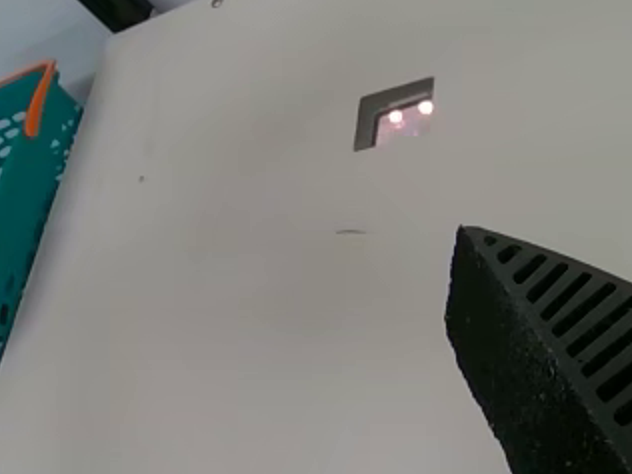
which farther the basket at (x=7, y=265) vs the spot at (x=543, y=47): the basket at (x=7, y=265)
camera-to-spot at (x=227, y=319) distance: 0.585 m
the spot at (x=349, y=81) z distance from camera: 0.634 m
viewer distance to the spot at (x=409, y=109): 0.585 m
